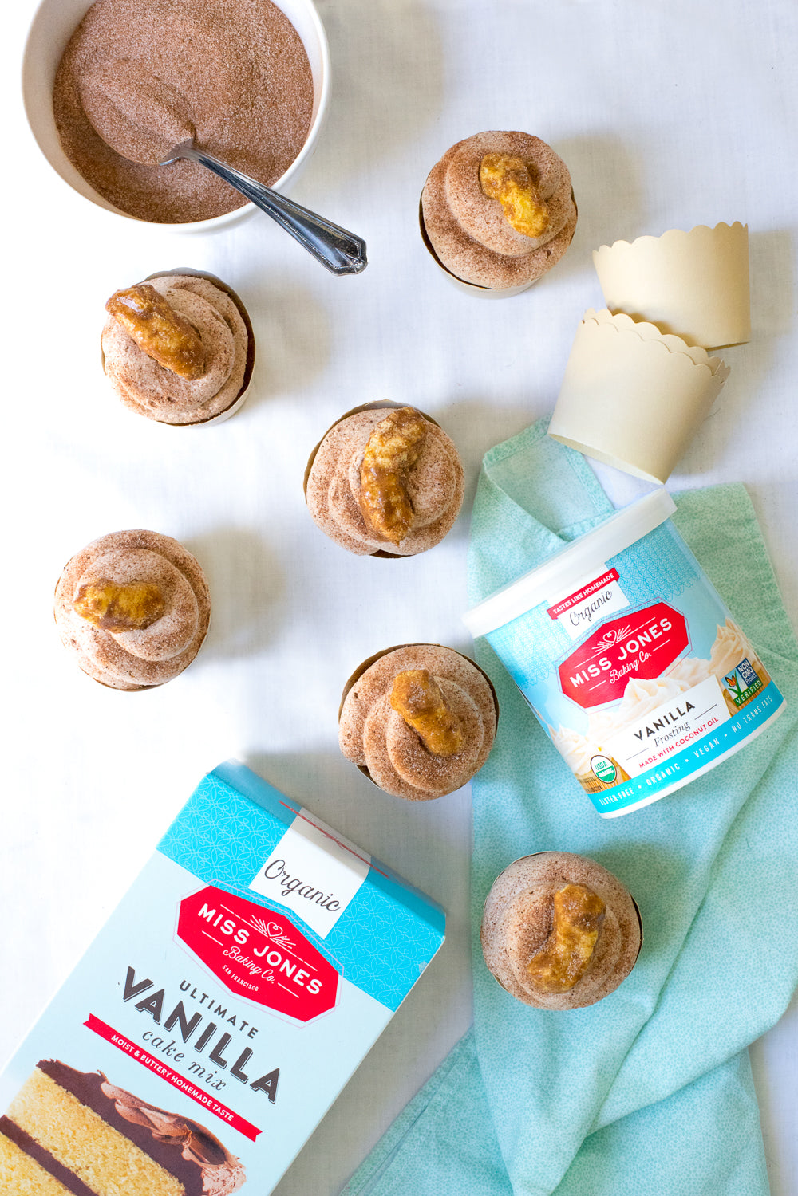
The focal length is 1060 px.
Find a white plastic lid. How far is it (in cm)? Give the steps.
Position in the image: (570, 564)
Endpoints: (468, 628), (671, 499)
Apparent size = √((671 - 468)² + (628 - 499)²) = 241 px
Physical size ≈ 9.6 cm
Distance from the camera = focal length · physical size / apparent size = 1060 · 9.6 / 241 = 42.2 cm
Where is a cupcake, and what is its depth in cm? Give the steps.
Position in the image: (385, 481)
Endpoints: (306, 478), (463, 483)
Apparent size = √((463 - 306)² + (483 - 478)²) = 157 px
Physical size ≈ 6.6 cm
Distance from the camera = focal length · physical size / apparent size = 1060 · 6.6 / 157 = 44.6 cm
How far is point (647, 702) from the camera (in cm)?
42.0
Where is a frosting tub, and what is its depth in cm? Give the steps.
Position in the image: (630, 659)
Endpoints: (562, 549), (701, 772)
Apparent size = √((701 - 562)² + (772 - 549)²) = 263 px
Physical size ≈ 10.5 cm
Distance from the camera = focal length · physical size / apparent size = 1060 · 10.5 / 263 = 42.3 cm
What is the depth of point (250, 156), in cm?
44.1
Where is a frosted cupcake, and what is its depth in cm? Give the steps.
Position in the image: (498, 210)
Endpoints: (472, 286), (524, 133)
Apparent size = √((524 - 472)² + (286 - 133)²) = 162 px
Physical size ≈ 6.8 cm
Distance from the camera = focal length · physical size / apparent size = 1060 · 6.8 / 162 = 44.5 cm
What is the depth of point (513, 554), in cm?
48.7
